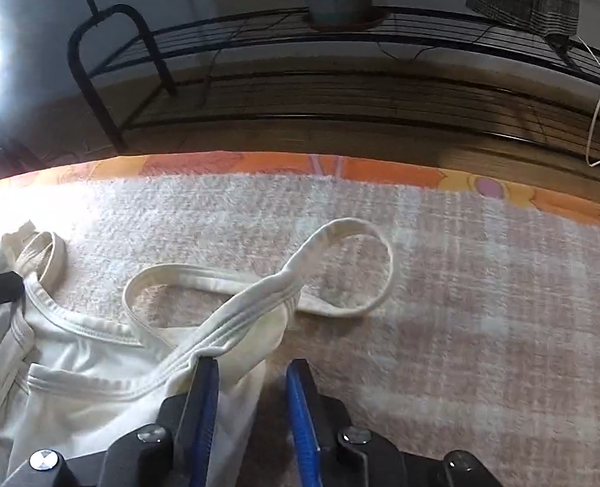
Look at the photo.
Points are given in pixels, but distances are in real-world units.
Input: Let me check the distance from the spot at (x=316, y=334) to the spot at (x=125, y=97).
Output: I get 123.0cm.
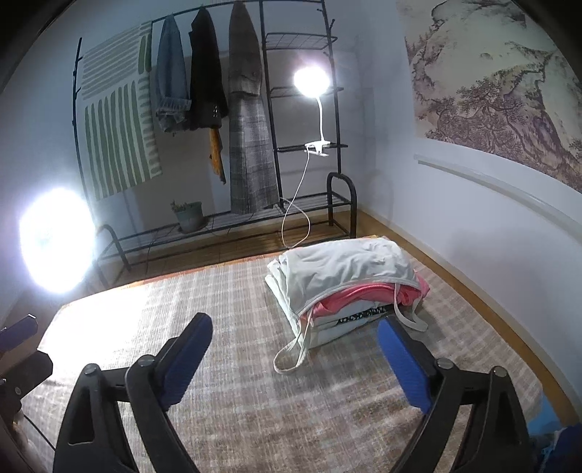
Input: Let me check the distance from the spot at (x=429, y=259) to the spot at (x=125, y=163).
Output: I get 165.0cm.
